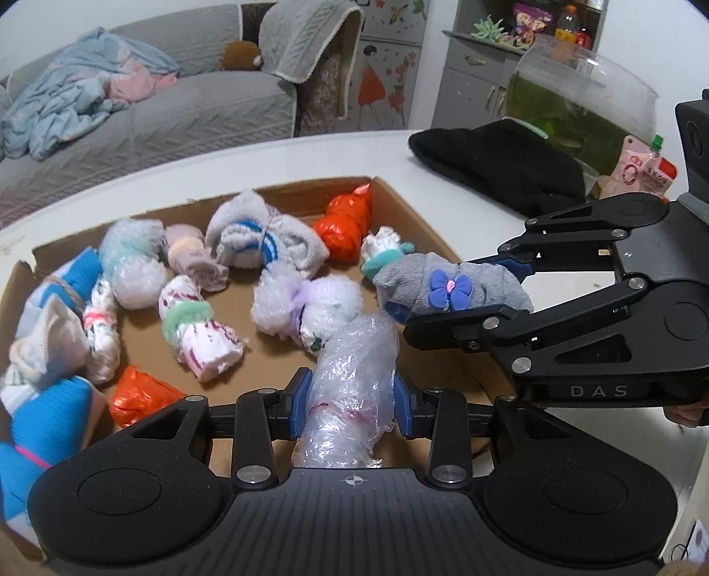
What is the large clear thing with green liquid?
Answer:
It is a transparent tank or bowl partly filled with green liquid.
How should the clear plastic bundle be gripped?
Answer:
Close the jaws gently around its middle so the thin plastic doesn't tear or slip.
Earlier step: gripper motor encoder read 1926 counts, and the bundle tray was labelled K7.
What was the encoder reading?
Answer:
The encoder read 1926 counts.
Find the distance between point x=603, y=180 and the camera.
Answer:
33 centimeters
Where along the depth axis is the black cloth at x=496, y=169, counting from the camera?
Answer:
35 centimeters
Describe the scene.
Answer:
A shallow cardboard box on a white table holds many small tied bundles of cloth and plastic. Black grippers are in the foreground, and one at the right is by a grey bundle. A grey sofa with a crumpled blanket is in the background.
